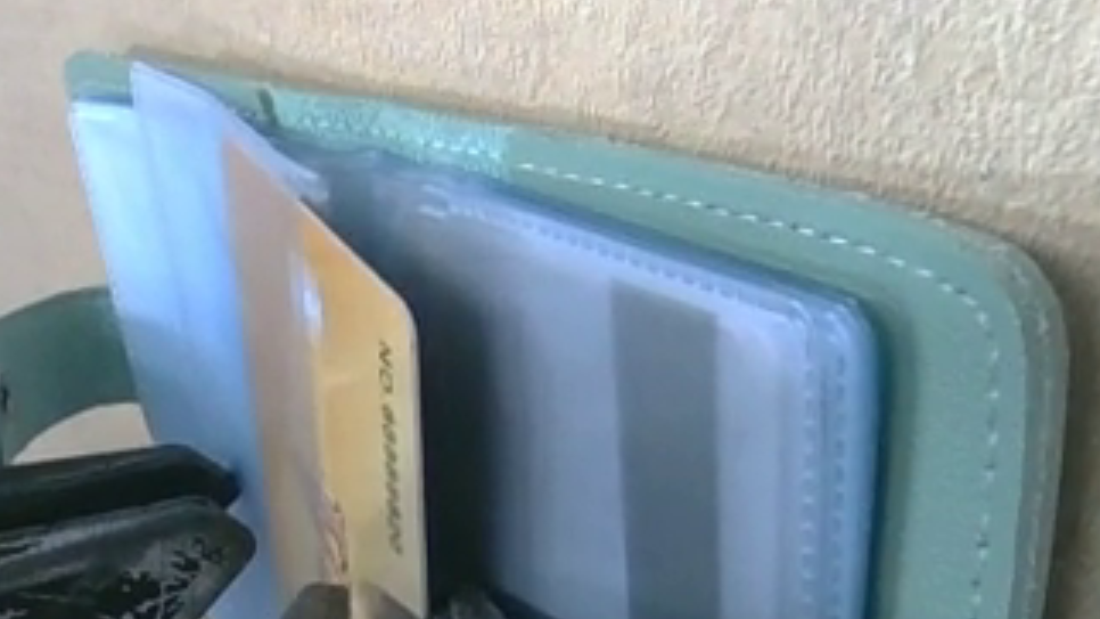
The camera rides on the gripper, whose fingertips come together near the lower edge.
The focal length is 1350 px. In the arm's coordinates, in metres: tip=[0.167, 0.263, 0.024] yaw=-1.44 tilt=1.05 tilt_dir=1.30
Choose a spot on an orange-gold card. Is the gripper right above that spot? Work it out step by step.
Orange-gold card: pixel (329, 340)
Where the gripper would land: (400, 608)
Error right in the image ≈ -0.013 m
Error up in the image ≈ 0.028 m
Image right, in the arm's axes = (cos(yaw), sin(yaw)) = (cos(-1.44), sin(-1.44)) = (0.130, -0.991)
Image up, in the arm's axes = (-sin(yaw), cos(yaw)) = (0.991, 0.130)
Move = error right × image right + error up × image up = -0.013 × (0.130, -0.991) + 0.028 × (0.991, 0.130) = (0.026, 0.017) m
Goal = tip + move = (0.167, 0.263) + (0.026, 0.017) = (0.193, 0.280) m
Distance to move = √(0.026² + 0.017²) = 0.031 m
Lined up (within 0.02 m)? 0.031 ≥ 0.02, so no
